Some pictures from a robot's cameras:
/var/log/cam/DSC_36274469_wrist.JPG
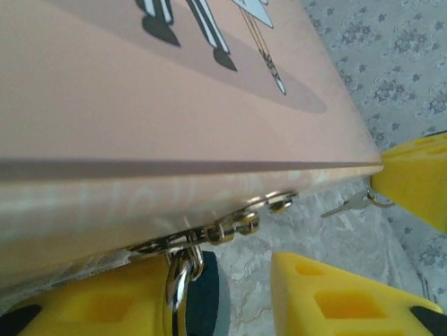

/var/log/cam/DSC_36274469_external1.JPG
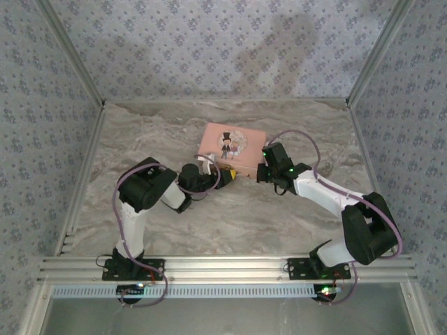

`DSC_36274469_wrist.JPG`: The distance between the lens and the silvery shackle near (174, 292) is 6.9 centimetres.
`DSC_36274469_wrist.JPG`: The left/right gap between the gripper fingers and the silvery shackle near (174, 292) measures 0.9 centimetres to the left.
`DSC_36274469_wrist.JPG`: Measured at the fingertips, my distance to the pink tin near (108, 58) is 6.4 centimetres.
